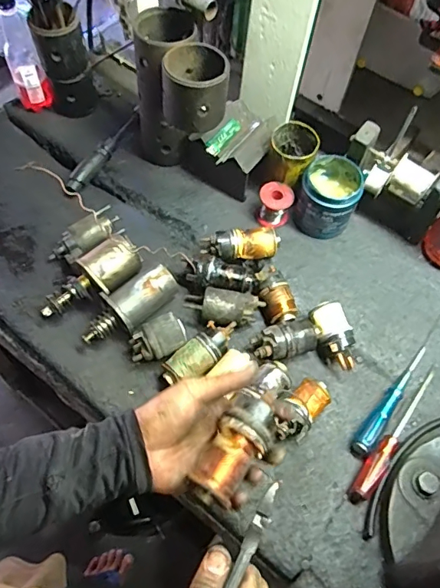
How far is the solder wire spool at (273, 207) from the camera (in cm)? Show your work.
Opposite edges: (275, 181), (275, 228)
Physical span across the line of sight ≈ 7.7 cm
Span in the image = 228 − 181 = 47 px
Focal length ≈ 460 px
Distance from the camera = focal length × physical span / span in the image = 460 × 7.7 / 47 = 75.4 cm
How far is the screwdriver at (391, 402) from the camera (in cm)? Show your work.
Opposite edges: (425, 349), (350, 450)
Physical span across the line of sight ≈ 17.1 cm
Span in the image = √((425 − 350)² + (450 − 349)²) = 126 px
Distance from the camera = focal length × physical span / span in the image = 460 × 17.1 / 126 = 62.4 cm
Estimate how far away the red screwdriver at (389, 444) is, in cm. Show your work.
Opposite edges: (432, 370), (352, 503)
Physical span across the line of sight ≈ 20.3 cm
Span in the image = √((432 − 352)² + (503 − 370)²) = 155 px
Distance from the camera = focal length × physical span / span in the image = 460 × 20.3 / 155 = 60.2 cm
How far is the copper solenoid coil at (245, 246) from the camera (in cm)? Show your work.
Opposite edges: (200, 246), (280, 242)
Physical span across the line of sight ≈ 12.4 cm
Span in the image = √((280 − 200)² + (246 − 242)²) = 80 px
Distance from the camera = focal length × physical span / span in the image = 460 × 12.4 / 80 = 71.3 cm
